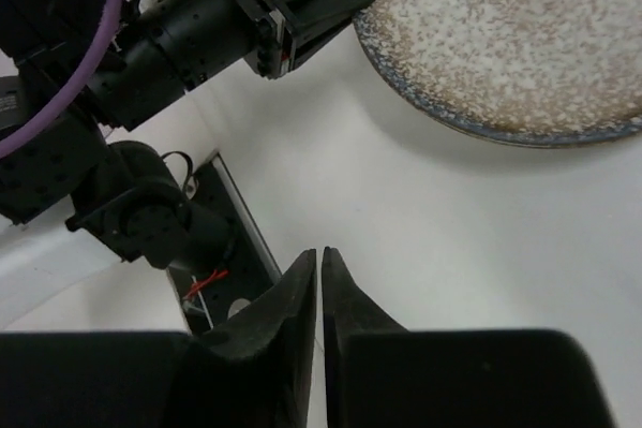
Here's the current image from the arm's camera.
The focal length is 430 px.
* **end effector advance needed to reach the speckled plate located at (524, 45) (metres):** 0.195
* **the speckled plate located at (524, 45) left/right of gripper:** right
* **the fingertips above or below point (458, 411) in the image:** above
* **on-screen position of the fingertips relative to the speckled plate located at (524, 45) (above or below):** below
